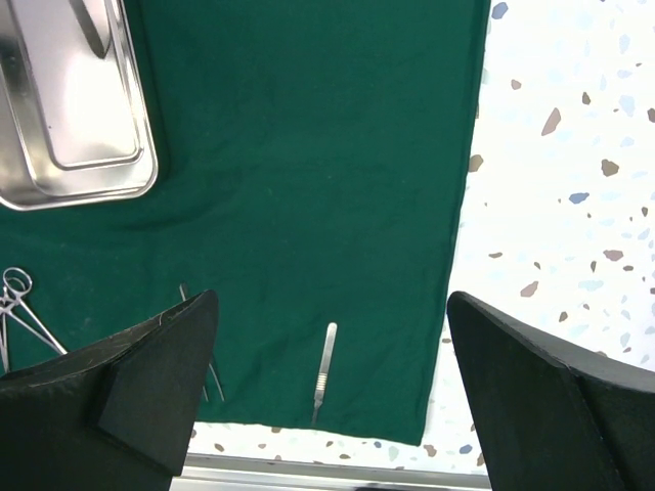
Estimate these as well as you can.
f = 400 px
point (108, 195) z-depth ... 390 mm
distance between point (33, 369) and point (202, 38) ... 367 mm
point (450, 402) to point (451, 261) straight line ... 167 mm
